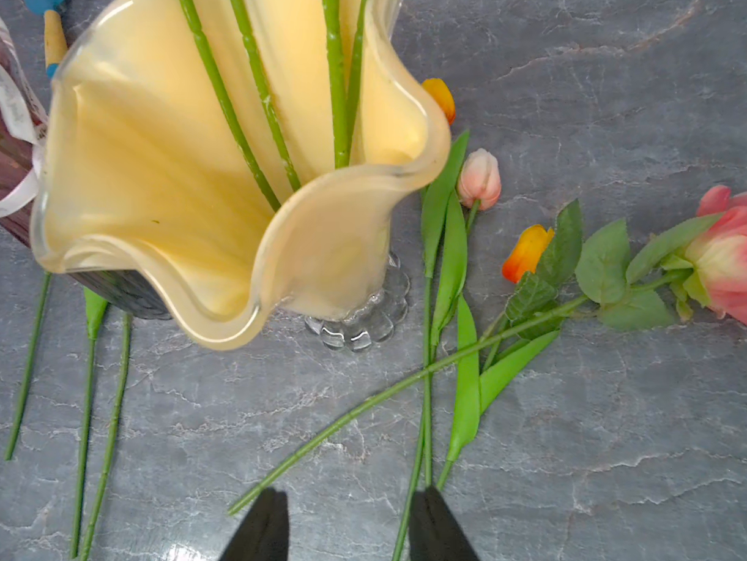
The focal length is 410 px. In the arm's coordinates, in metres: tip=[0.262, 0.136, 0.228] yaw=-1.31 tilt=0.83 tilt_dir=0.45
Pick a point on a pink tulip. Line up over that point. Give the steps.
Pink tulip: at (478, 178)
Spot straight below the gripper: (408, 465)
Offset right in the image ~ 0.064 m
Offset up in the image ~ 0.193 m
Image right, in the arm's axes = (cos(yaw), sin(yaw)) = (cos(-1.31), sin(-1.31)) = (0.258, -0.966)
Image up, in the arm's axes = (-sin(yaw), cos(yaw)) = (0.966, 0.258)
Move = offset right * image right + offset up * image up = 0.064 * (0.258, -0.966) + 0.193 * (0.966, 0.258) = (0.203, -0.012) m
New position = tip + move = (0.262, 0.136) + (0.203, -0.012) = (0.465, 0.124) m
Distance to move = sqrt(0.203**2 + (-0.012)**2) = 0.203 m
Lined up before the move (within 0.02 m)? 0.203 >= 0.02, so no
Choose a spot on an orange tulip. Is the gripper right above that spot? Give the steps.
Orange tulip: at (527, 251)
Spot straight below the gripper: (408, 465)
Offset right in the image ~ 0.091 m
Offset up in the image ~ 0.133 m
Image right, in the arm's axes = (cos(yaw), sin(yaw)) = (cos(-1.31), sin(-1.31)) = (0.258, -0.966)
Image up, in the arm's axes = (-sin(yaw), cos(yaw)) = (0.966, 0.258)
Move = offset right * image right + offset up * image up = 0.091 * (0.258, -0.966) + 0.133 * (0.966, 0.258) = (0.152, -0.054) m
New position = tip + move = (0.262, 0.136) + (0.152, -0.054) = (0.414, 0.082) m
Distance to move = sqrt(0.152**2 + (-0.054)**2) = 0.161 m
Lined up (within 0.02 m)? 0.161 >= 0.02, so no
